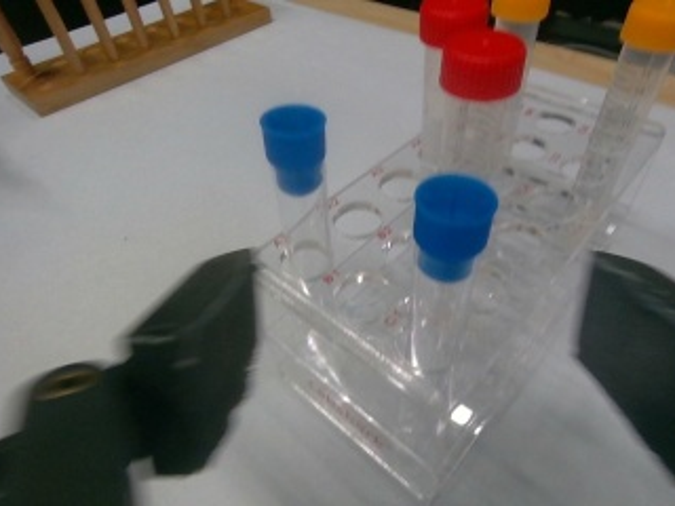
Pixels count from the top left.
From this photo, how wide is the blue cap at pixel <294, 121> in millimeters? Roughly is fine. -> 14
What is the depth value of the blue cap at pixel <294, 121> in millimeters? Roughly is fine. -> 113
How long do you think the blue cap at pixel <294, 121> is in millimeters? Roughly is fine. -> 23
